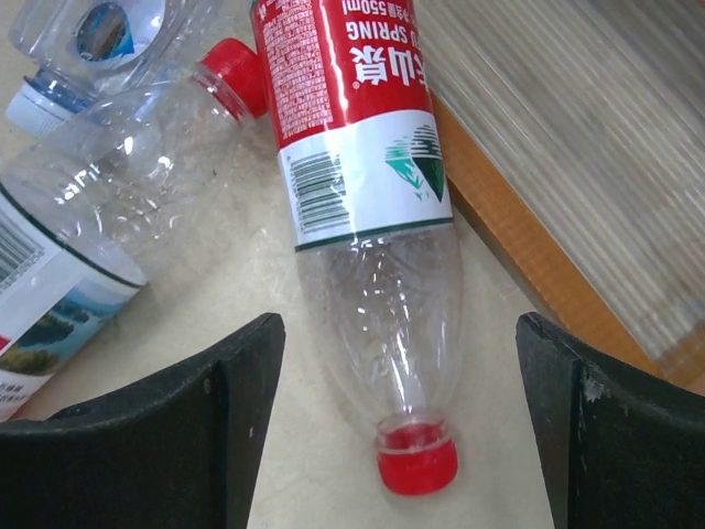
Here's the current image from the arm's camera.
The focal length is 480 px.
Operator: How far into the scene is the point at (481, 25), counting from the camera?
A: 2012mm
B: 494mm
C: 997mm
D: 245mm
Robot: D
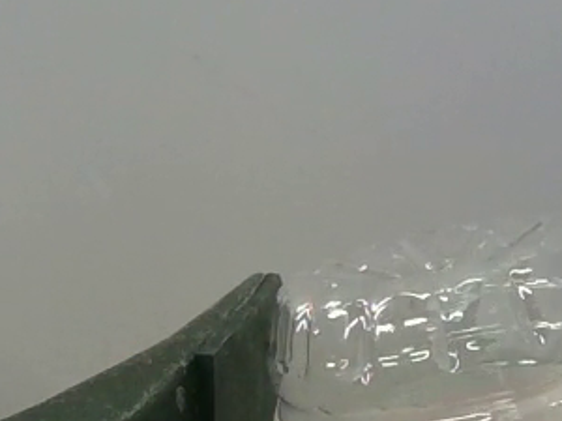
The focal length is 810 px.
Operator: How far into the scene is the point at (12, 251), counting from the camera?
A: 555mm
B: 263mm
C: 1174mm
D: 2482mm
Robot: A
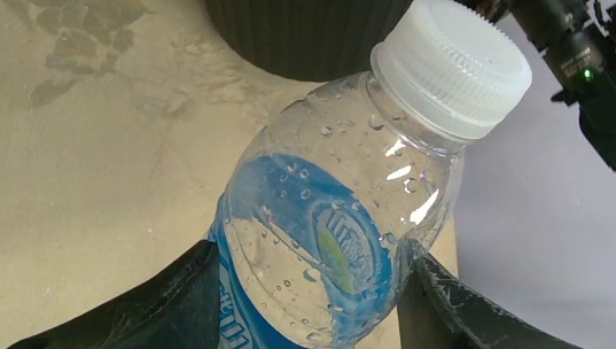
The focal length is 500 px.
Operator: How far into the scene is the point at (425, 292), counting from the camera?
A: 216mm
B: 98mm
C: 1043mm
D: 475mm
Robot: B
